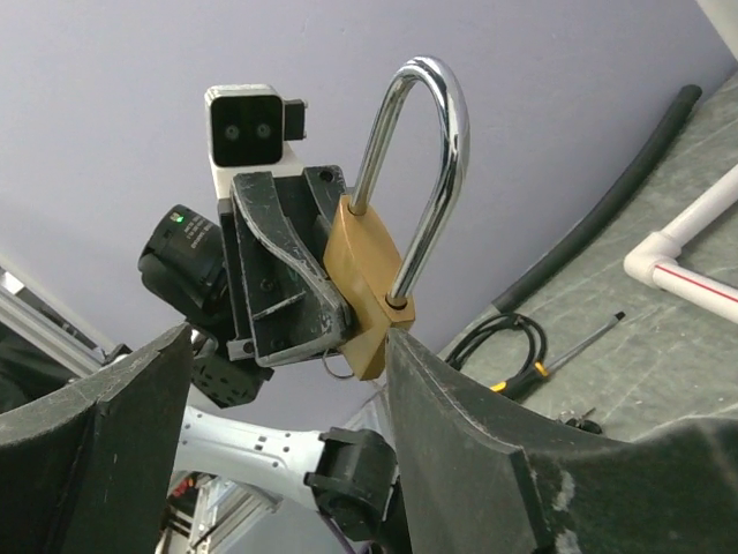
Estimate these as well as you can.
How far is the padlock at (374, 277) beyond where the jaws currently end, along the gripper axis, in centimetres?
4.1
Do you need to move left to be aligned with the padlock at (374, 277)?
No.
